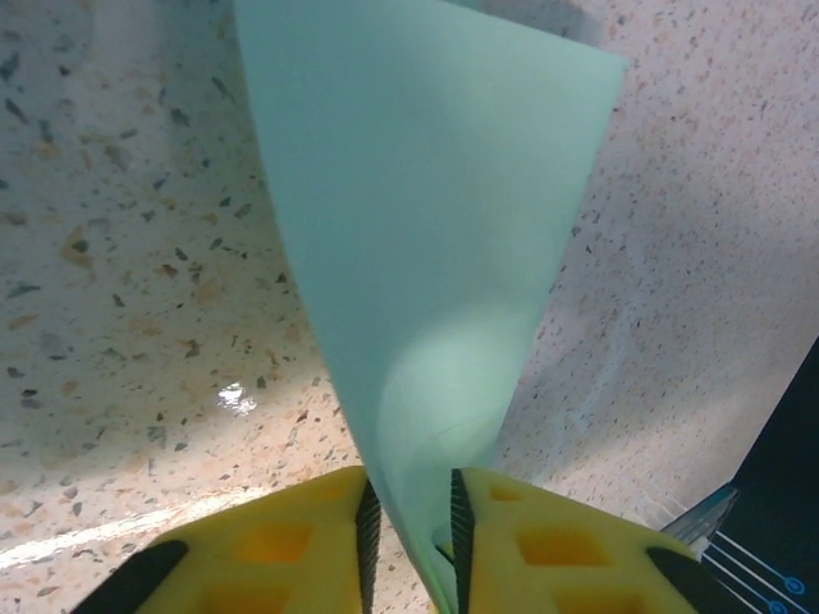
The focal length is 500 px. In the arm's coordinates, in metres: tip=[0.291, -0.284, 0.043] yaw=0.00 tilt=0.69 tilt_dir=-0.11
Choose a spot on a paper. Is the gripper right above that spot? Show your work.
Paper: pixel (430, 131)
Where the gripper would land: (347, 419)
Offset right in the image ≈ 0.027 m
Offset up in the image ≈ 0.057 m
Image right, in the arm's axes = (cos(yaw), sin(yaw)) = (cos(0.00), sin(0.00)) = (1.000, 0.000)
Image up, in the arm's axes = (-sin(yaw), cos(yaw)) = (0.000, 1.000)
Move = offset right * image right + offset up * image up = 0.027 * (1.000, 0.000) + 0.057 * (0.000, 1.000) = (0.027, 0.057) m
Goal = tip + move = (0.291, -0.284) + (0.027, 0.057) = (0.318, -0.227) m
Length of the move = sqrt(0.027^2 + 0.057^2) = 0.063 m
Lined up (within 0.02 m)? 0.063 >= 0.02, so no
